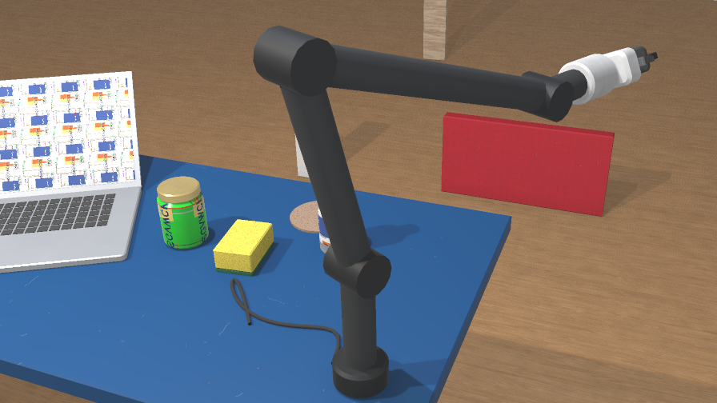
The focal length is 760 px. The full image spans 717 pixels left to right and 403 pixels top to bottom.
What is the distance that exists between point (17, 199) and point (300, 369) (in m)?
0.69

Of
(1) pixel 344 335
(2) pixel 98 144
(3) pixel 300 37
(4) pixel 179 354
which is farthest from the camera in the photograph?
(2) pixel 98 144

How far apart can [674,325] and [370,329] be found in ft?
4.78

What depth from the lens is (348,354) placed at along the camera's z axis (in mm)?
886

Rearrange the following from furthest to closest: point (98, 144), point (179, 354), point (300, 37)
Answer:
point (98, 144) > point (179, 354) > point (300, 37)

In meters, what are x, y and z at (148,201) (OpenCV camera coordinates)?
(-0.373, -0.001, 1.341)

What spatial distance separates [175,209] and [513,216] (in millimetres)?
1632

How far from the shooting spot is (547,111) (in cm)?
93.5

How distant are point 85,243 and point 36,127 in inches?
11.45

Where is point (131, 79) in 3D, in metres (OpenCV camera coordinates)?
(-0.414, -0.223, 1.380)

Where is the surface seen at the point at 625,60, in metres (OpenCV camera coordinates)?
(0.356, -0.188, 1.008)

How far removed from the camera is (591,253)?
7.742 feet

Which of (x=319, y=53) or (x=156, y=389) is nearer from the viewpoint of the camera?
(x=319, y=53)

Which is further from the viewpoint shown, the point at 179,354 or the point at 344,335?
the point at 179,354

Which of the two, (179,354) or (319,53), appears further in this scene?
(179,354)

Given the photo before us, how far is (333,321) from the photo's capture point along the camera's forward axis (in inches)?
40.51

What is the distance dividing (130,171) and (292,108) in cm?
75.8

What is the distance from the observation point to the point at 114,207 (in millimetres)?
1300

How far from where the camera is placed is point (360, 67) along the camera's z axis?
0.71m

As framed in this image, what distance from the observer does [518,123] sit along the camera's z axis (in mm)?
2523

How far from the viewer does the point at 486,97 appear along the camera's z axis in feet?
2.81

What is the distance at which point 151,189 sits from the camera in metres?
1.38

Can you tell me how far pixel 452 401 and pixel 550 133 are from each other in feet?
3.44
